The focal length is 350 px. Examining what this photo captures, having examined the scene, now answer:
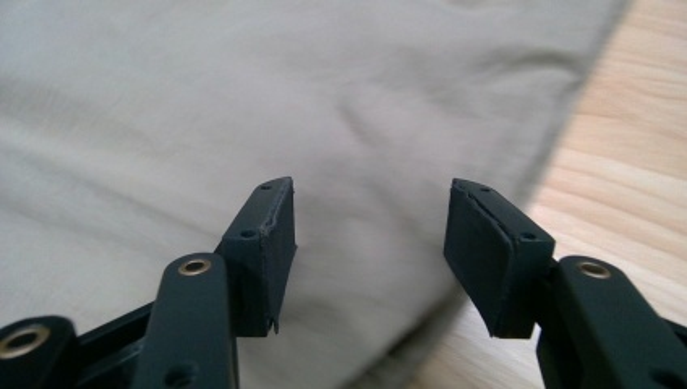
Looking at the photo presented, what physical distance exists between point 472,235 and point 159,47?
0.586ft

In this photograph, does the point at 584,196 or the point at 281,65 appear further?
the point at 281,65

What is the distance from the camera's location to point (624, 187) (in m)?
0.128

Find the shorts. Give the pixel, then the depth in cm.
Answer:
(242, 98), 15.9 cm

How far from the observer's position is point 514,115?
0.480 ft

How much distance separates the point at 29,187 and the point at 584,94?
23.3 centimetres

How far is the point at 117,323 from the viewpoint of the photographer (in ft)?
0.211

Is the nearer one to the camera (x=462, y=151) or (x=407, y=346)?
(x=407, y=346)

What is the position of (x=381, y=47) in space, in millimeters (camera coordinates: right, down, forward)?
(18, -70, 167)

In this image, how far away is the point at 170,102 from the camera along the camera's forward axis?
0.159 meters

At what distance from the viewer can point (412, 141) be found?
14.0cm

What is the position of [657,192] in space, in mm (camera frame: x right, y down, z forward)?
(114, -1, 127)

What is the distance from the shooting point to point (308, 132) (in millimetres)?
146

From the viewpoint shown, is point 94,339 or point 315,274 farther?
point 315,274

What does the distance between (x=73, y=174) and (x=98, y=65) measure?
6.6 centimetres

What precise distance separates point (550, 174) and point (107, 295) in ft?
0.537

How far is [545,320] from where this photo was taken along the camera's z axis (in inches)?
2.73

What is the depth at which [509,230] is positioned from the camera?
72mm
